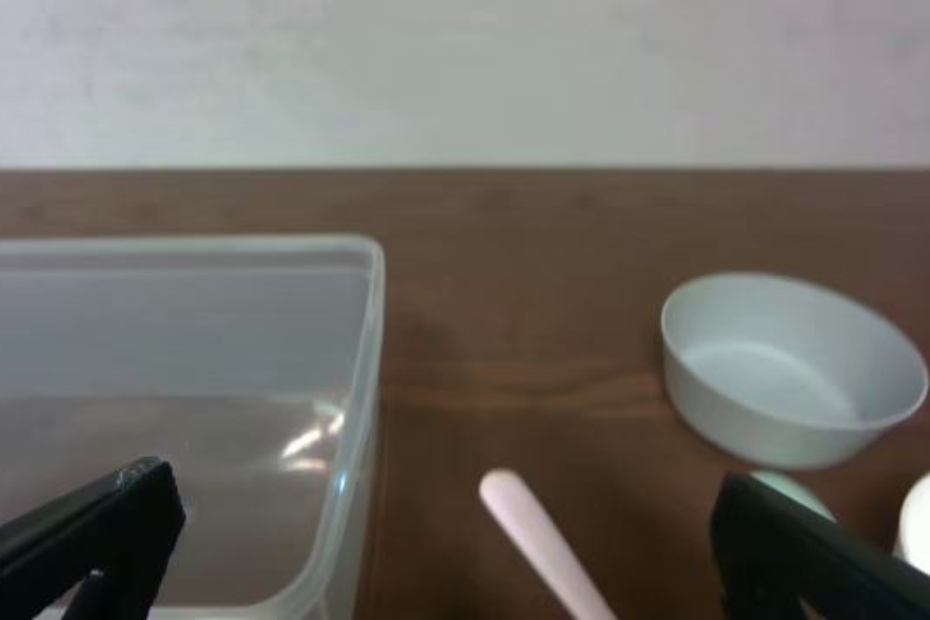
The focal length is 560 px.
Question: can u tell if the container seen at (796, 376) is left or right of gripper
(1) left (2) right
Answer: 2

Question: Measured only along the gripper's pointing direction, how far away from the fingertips is the container seen at (796, 376)?
(1) 44 mm (2) 453 mm (3) 96 mm (4) 208 mm
Answer: 4

